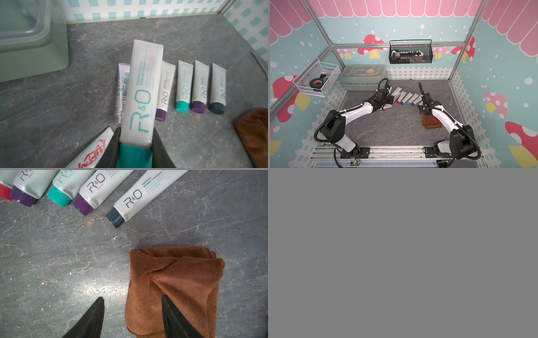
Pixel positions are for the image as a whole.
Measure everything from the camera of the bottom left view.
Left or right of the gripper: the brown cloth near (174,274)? right
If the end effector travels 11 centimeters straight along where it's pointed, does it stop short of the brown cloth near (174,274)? no
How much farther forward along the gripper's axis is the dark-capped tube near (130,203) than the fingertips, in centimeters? 9.5
